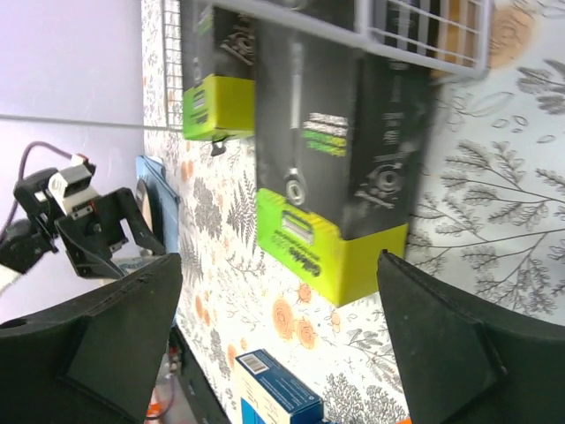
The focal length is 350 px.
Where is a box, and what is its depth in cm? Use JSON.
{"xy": [344, 112], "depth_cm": 16.2}
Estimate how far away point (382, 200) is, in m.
0.186
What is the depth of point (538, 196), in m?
0.153
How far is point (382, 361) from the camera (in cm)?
24.1
